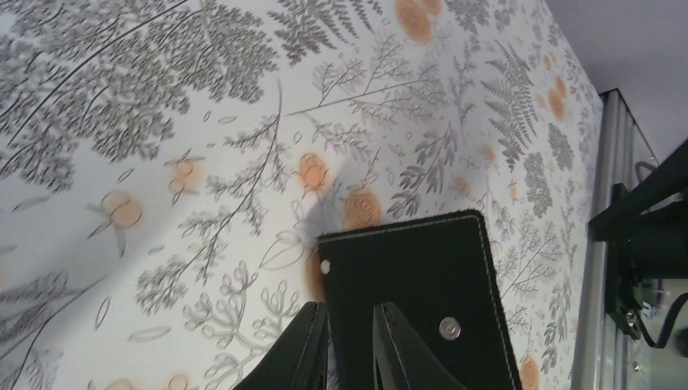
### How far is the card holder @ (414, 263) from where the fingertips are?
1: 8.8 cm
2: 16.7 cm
1

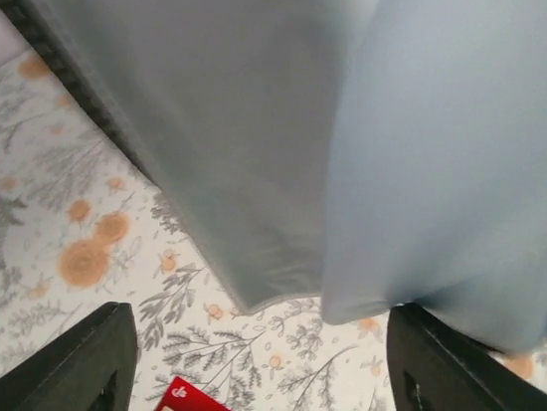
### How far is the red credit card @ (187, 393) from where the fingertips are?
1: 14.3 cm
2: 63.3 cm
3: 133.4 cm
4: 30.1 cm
4

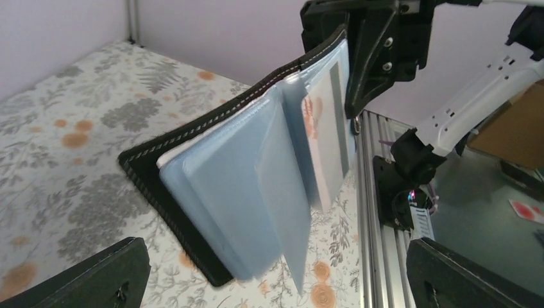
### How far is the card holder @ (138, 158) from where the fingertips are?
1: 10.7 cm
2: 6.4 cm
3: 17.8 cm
2

